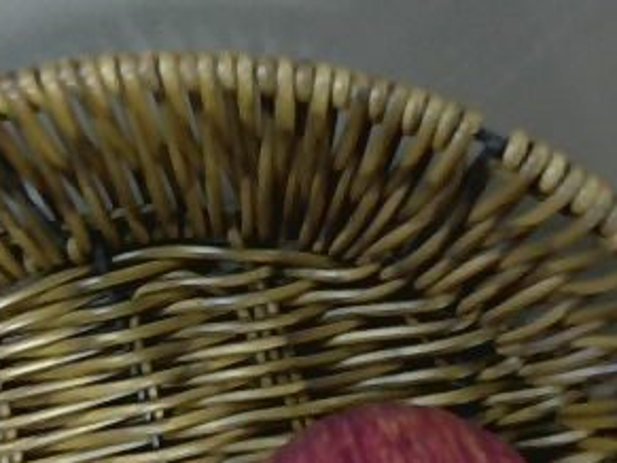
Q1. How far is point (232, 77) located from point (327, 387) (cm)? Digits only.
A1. 7.4

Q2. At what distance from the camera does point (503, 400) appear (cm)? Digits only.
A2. 20.4

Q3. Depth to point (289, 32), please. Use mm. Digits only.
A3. 202

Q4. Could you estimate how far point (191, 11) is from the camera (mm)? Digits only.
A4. 202

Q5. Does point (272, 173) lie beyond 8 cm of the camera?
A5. Yes.

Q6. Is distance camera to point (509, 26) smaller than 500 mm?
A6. Yes.

